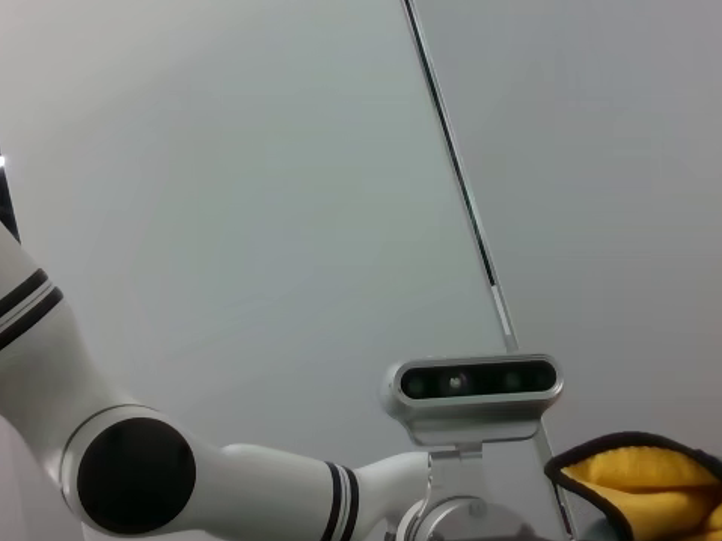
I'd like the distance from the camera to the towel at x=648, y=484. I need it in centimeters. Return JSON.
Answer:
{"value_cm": 49.6}
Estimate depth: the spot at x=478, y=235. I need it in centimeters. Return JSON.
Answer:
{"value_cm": 68.3}
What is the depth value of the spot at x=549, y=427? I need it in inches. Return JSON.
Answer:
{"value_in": 25.8}
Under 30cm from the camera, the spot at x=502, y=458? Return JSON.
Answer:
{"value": false}
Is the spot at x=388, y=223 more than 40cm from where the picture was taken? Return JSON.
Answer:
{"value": true}
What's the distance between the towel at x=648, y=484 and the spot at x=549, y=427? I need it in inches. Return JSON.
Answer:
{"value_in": 6.3}
